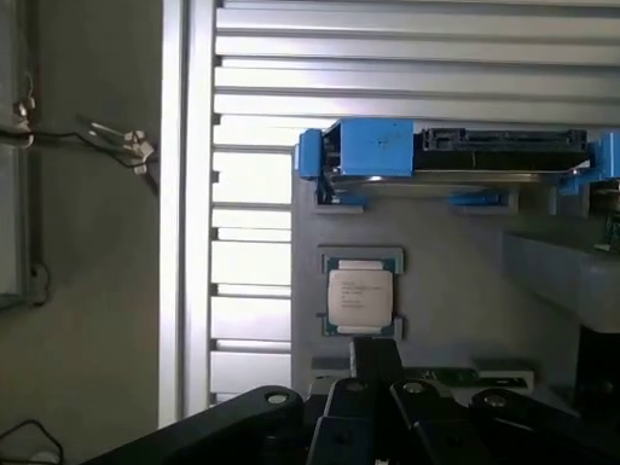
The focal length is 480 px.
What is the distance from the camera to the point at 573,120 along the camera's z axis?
1.032 ft

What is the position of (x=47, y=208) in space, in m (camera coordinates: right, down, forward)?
(-0.649, -0.060, 1.202)

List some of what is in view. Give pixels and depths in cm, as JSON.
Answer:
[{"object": "cpu", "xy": [360, 295], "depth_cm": 31.3}]

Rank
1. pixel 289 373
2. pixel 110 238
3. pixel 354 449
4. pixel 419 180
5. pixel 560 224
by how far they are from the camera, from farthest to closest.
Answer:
pixel 110 238, pixel 289 373, pixel 560 224, pixel 419 180, pixel 354 449

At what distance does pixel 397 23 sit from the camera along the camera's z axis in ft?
1.045

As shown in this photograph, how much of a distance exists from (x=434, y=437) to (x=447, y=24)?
0.300 m

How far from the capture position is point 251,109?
332 millimetres

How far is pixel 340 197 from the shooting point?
31.2cm

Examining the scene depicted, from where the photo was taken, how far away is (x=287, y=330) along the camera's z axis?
339 millimetres

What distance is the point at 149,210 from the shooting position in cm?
117.7

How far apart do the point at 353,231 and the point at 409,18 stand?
0.494 ft

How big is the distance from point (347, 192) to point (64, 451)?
1295 mm

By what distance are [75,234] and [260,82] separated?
1033 millimetres

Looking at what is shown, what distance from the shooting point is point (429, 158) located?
172mm

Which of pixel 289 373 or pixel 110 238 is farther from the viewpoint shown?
pixel 110 238

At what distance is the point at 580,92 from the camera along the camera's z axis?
12.30 inches

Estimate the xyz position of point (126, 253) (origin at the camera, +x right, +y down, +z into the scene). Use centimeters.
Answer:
(-45.1, 5.0, 119.1)

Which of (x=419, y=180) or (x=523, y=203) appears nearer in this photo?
(x=419, y=180)
